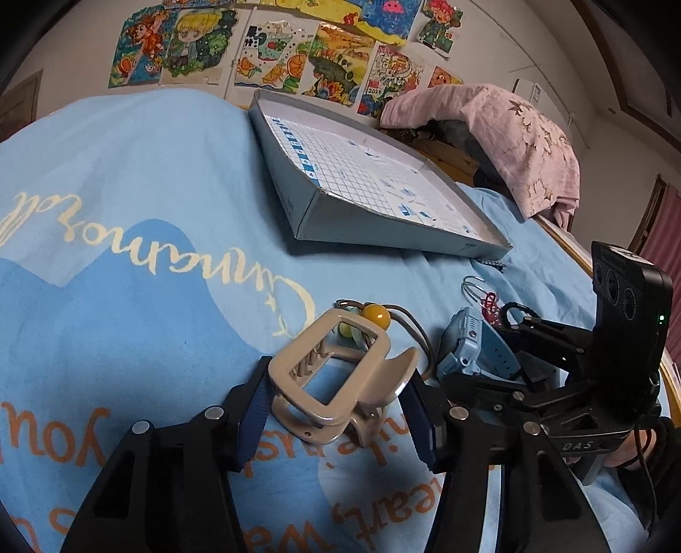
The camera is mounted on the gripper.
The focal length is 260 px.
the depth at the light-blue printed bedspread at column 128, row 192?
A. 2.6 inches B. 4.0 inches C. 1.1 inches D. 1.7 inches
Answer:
B
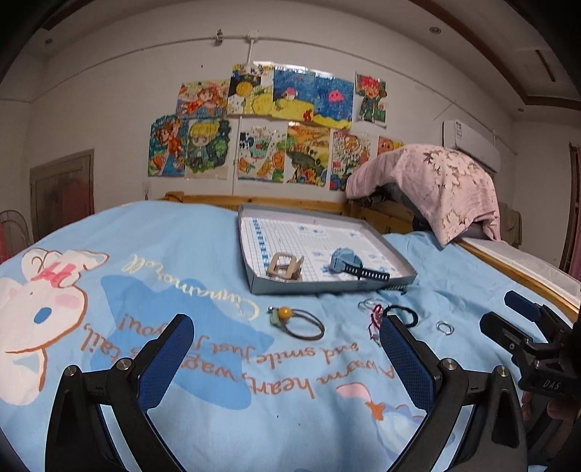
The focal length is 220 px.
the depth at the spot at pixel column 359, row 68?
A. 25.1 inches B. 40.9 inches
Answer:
B
